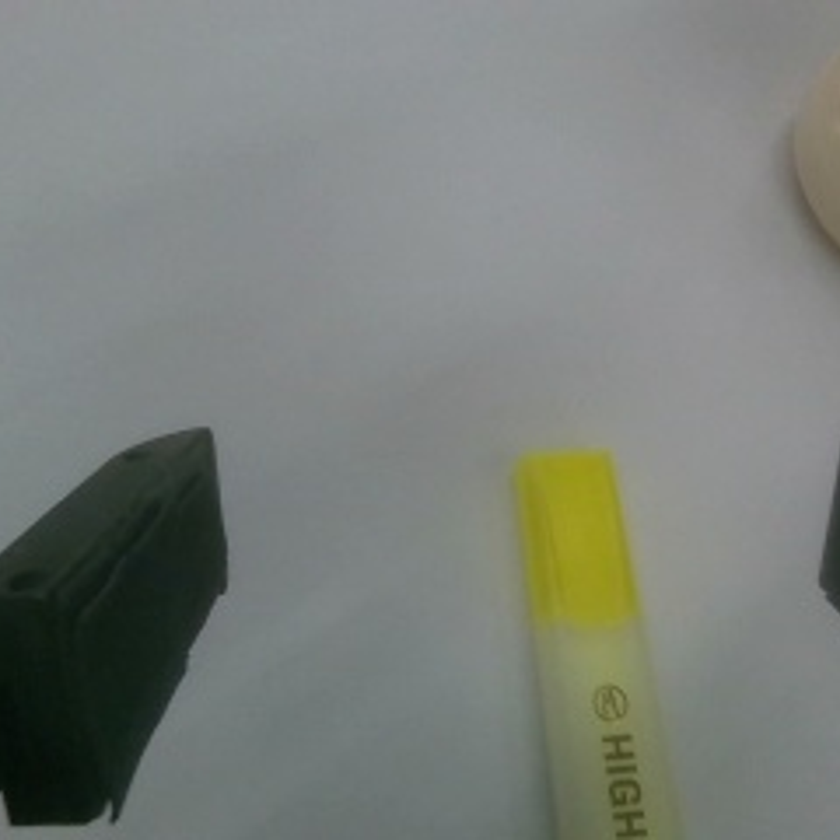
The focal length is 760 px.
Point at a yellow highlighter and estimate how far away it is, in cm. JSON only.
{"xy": [600, 708], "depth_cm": 15.7}
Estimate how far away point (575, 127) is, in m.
0.24
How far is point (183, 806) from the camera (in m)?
0.15
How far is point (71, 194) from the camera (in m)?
0.21
